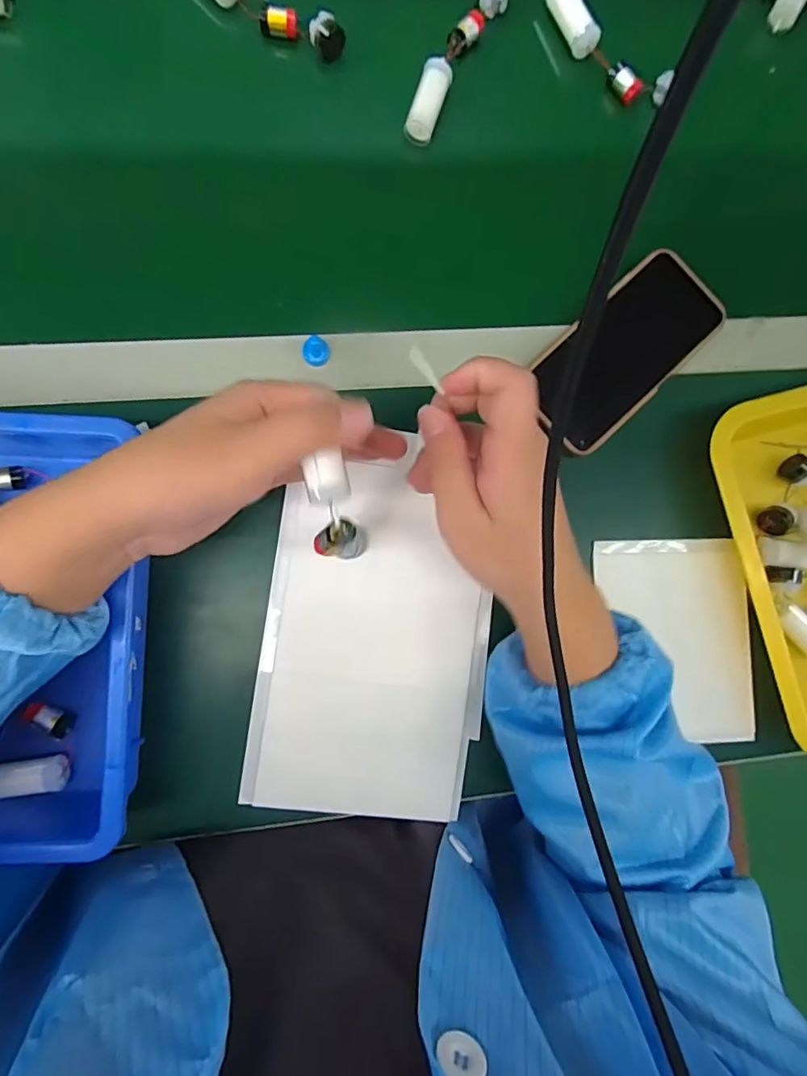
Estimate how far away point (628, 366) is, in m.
0.39
